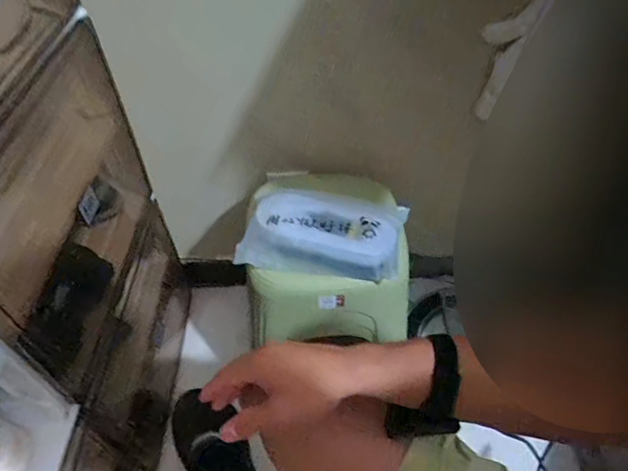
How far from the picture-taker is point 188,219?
1035 millimetres

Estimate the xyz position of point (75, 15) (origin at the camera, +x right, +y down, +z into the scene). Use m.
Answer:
(-0.326, -0.301, 0.629)

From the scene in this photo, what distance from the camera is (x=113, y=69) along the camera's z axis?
811 mm

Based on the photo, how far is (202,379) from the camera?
3.356ft

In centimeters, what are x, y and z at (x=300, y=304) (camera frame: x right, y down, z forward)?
(-2.0, 10.7, 70.9)

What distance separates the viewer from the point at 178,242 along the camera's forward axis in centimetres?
106.7

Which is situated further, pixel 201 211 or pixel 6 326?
pixel 201 211

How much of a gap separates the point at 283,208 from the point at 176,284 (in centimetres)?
44.6

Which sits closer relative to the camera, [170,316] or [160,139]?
[160,139]

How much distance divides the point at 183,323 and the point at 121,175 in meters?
0.383

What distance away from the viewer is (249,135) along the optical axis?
2.770 feet

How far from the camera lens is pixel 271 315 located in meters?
0.728

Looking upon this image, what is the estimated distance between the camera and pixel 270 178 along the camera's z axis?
3.024ft

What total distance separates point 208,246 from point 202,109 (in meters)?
0.364

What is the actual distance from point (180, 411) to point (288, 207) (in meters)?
0.503

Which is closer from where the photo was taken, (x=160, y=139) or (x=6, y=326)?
(x=6, y=326)

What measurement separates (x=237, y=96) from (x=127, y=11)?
0.679 ft

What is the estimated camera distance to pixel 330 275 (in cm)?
68.5

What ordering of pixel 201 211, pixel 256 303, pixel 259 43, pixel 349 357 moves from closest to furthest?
pixel 349 357
pixel 259 43
pixel 256 303
pixel 201 211

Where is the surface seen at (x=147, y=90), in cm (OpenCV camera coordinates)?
(-29.9, -26.2, 82.6)

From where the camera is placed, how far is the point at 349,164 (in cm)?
82.9

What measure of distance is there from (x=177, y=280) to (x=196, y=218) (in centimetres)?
15.1

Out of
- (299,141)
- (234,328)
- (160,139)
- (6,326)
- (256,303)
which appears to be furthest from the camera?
(234,328)
